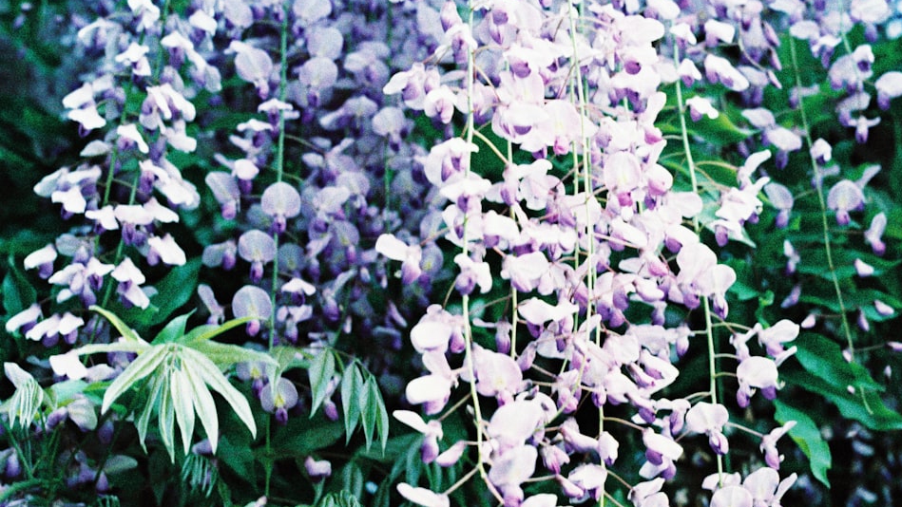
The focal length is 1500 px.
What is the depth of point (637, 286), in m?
0.56
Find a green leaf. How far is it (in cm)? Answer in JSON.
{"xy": [854, 403], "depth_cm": 67.9}
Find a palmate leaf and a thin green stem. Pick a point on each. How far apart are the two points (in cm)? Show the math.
Palmate leaf: at (178, 381), depth: about 55.8 cm
Thin green stem: at (706, 302), depth: about 60.7 cm
Gap in the image plane: about 20.5 cm
Depth gap = 60.7 - 55.8 = 4.9 cm
Total distance = sqrt(gap in the image plane^2 + depth gap^2) = sqrt(20.5^2 + 4.9^2) = 21.1 cm
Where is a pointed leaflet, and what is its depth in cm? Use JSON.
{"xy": [202, 403], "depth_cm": 56.1}
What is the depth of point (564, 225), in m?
0.56
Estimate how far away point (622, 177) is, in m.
0.56
